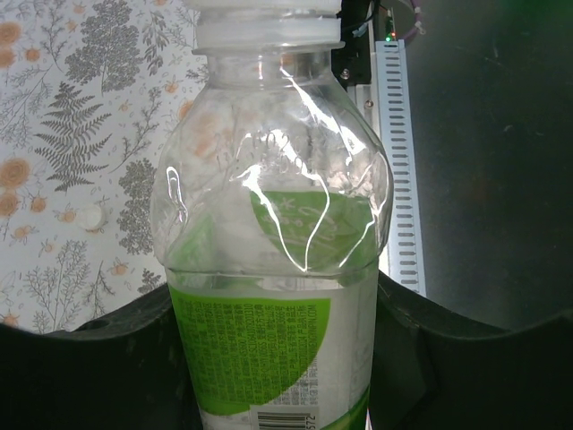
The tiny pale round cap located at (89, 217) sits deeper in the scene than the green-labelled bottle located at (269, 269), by 13.9 inches.
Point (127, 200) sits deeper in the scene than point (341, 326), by 13.9 inches.
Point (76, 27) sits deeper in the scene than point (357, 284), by 16.6 inches.
